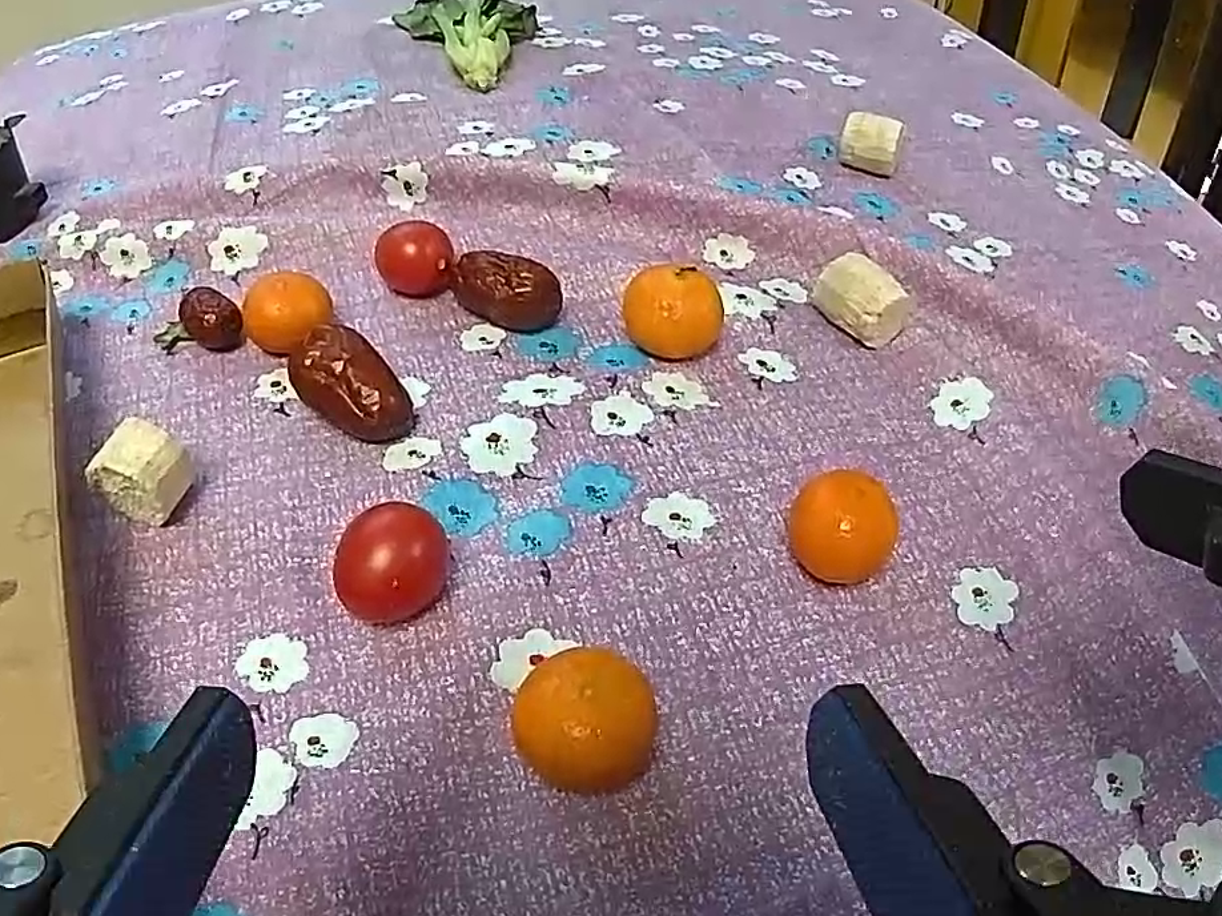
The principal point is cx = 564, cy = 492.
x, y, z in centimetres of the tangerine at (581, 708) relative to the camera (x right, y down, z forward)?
1.1, 5.2, 17.6
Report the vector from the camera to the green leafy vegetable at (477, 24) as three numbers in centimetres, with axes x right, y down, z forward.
-3.5, -30.2, 49.3
